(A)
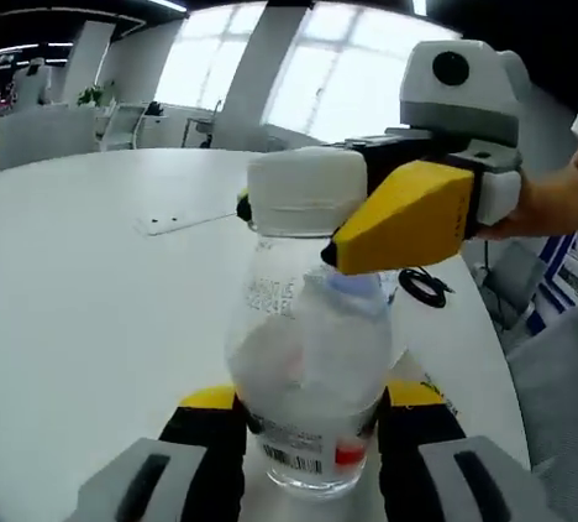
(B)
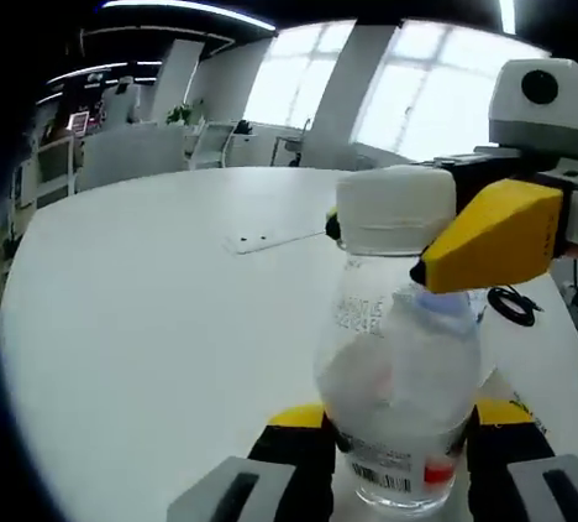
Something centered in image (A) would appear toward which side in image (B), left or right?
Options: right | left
right
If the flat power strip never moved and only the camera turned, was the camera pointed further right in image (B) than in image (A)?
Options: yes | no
no
